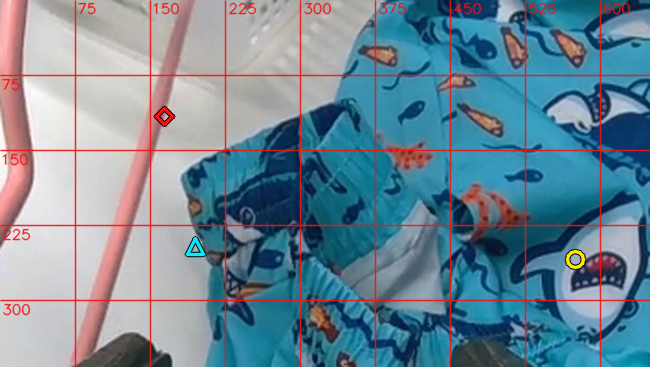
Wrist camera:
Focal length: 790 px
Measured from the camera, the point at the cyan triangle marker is 393 mm away.
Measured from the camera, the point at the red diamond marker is 455 mm away.
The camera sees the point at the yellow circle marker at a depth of 333 mm.
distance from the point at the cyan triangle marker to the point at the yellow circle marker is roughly 180 mm
